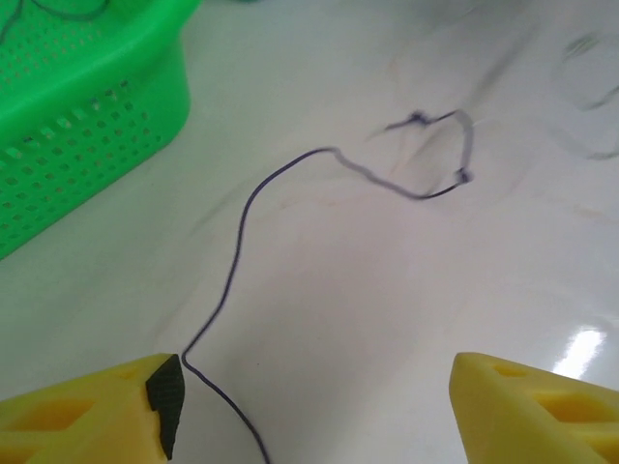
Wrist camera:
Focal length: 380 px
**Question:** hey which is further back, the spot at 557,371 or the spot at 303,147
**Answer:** spot at 303,147

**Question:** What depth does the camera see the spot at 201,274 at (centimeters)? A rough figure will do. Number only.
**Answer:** 20

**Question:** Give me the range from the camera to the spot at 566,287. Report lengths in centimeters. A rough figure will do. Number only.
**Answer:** 19

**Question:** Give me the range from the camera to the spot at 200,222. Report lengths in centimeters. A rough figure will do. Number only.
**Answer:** 21

